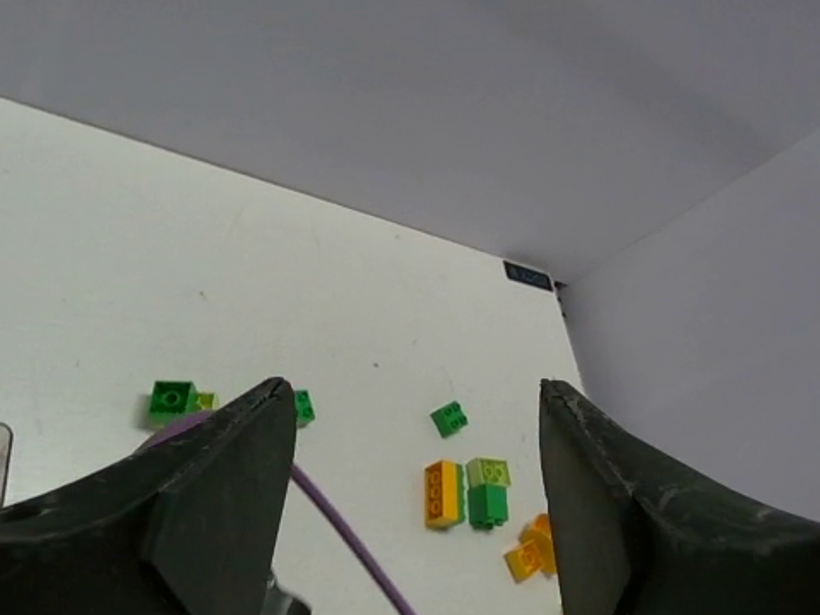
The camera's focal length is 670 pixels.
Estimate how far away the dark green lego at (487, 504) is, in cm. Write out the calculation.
Physical size ~ 4.6 cm
Edges: (487, 485), (487, 528)
Size in the image = 528 - 485 = 43 px
Depth = focal length * physical size / size in the image = 670 * 4.6 / 43 = 71.7 cm
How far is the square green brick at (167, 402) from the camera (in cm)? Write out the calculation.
Physical size ~ 3.8 cm
Edges: (149, 402), (196, 402)
Size in the image = 196 - 149 = 47 px
Depth = focal length * physical size / size in the image = 670 * 3.8 / 47 = 54.2 cm
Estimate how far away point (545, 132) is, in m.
0.80
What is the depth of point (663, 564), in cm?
6.7
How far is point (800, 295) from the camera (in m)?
0.86
